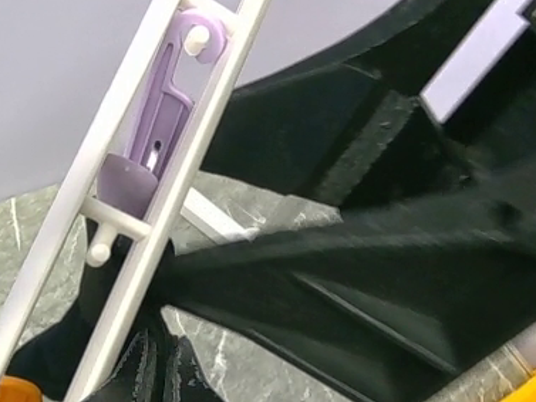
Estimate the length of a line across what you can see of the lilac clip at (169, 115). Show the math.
Real size ≈ 1.0 cm
Edge pixels: (143, 102), (185, 123)
Size in the image = √((185 - 143)² + (123 - 102)²) = 47 px
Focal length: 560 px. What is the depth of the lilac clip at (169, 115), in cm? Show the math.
Depth = focal length × real size / size in the image = 560 × 1.0 / 47 = 11.9 cm
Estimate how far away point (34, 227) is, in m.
0.608
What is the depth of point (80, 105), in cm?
56.2
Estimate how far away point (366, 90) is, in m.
0.175
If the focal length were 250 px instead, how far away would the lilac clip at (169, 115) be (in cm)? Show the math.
Depth = focal length × real size / size in the image = 250 × 1.0 / 47 = 5.3 cm
